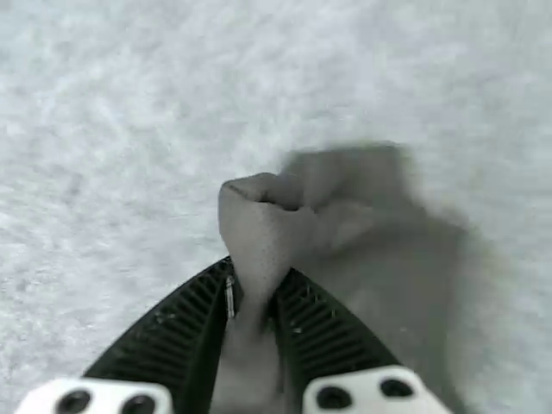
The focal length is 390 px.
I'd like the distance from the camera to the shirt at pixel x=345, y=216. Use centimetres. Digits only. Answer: 18.8
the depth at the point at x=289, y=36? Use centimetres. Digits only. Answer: 20.5
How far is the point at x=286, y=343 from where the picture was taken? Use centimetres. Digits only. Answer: 8.9
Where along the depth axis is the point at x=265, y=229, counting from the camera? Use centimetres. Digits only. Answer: 11.2
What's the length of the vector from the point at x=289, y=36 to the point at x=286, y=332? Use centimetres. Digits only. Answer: 16.3
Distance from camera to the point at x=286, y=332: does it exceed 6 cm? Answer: Yes.
